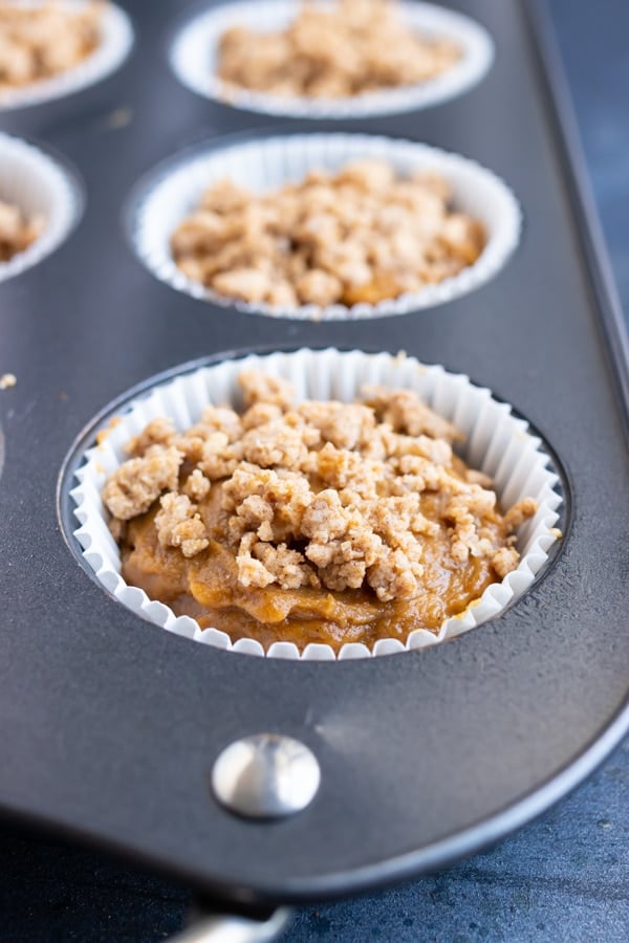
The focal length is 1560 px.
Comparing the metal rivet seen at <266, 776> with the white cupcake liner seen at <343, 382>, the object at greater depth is the white cupcake liner.
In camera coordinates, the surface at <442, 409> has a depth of 245 mm.
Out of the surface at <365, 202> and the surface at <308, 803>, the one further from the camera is the surface at <365, 202>.
